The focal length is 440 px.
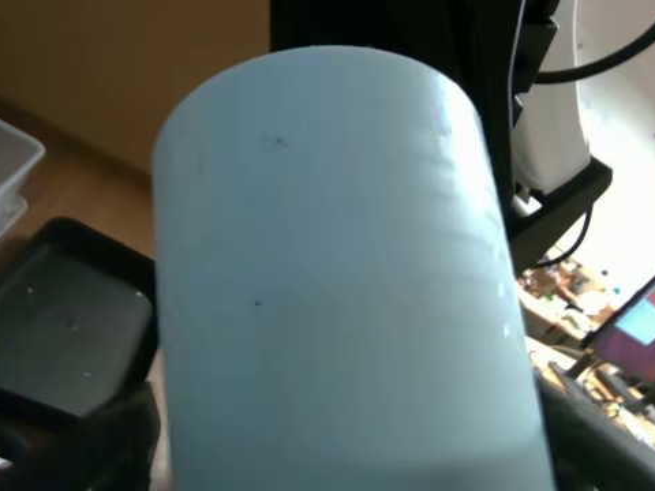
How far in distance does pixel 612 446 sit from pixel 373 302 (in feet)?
0.14

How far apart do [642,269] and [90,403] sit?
395.7 centimetres

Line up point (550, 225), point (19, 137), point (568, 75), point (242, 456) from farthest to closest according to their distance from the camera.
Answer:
point (19, 137) > point (550, 225) > point (568, 75) > point (242, 456)

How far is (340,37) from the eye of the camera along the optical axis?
6.50 inches

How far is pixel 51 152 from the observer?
0.75 metres

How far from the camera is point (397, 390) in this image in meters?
0.07

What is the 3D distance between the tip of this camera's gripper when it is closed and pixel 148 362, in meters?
0.52

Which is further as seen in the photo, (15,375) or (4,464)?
(15,375)

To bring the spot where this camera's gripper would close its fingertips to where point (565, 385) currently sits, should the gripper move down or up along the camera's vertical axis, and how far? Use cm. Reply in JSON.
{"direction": "down", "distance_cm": 45.8}

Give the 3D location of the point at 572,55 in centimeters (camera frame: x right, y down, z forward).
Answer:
(15.7, -12.2, 27.6)

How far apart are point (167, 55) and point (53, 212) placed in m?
0.33

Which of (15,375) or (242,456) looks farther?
(15,375)

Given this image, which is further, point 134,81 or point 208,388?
point 134,81

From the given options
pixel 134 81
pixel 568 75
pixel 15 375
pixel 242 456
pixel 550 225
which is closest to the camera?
pixel 242 456

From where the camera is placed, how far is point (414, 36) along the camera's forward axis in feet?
0.41

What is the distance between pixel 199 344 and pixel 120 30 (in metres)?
0.83

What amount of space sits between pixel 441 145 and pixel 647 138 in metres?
3.51

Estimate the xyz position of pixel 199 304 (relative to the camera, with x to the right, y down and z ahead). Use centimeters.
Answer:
(-2.2, 1.0, 7.7)

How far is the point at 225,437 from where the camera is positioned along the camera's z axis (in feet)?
0.23

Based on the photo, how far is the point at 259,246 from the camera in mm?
74

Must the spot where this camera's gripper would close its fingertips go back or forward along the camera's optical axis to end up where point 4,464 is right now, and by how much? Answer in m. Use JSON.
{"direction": "forward", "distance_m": 0.278}

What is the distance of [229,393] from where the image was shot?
2.76 inches

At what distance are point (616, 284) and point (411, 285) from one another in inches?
160.05

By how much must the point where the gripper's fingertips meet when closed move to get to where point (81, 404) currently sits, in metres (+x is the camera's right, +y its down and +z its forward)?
(-0.255, 0.129, 0.365)

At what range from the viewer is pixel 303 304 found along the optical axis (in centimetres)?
7.0

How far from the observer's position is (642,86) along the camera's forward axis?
2.64 m

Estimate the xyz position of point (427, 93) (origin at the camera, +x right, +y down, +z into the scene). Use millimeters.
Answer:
(20, -30, 86)
